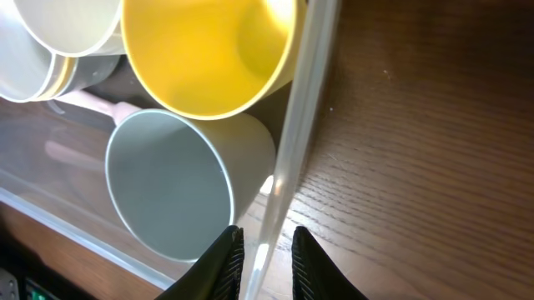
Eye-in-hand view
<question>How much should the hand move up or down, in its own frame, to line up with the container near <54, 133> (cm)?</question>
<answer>down: 3.7 cm</answer>
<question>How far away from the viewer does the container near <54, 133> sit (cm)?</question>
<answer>29.8 cm</answer>
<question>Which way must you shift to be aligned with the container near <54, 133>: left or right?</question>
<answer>left</answer>
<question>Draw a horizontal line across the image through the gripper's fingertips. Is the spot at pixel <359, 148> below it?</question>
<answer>no</answer>
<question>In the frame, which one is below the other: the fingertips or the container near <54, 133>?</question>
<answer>the fingertips</answer>
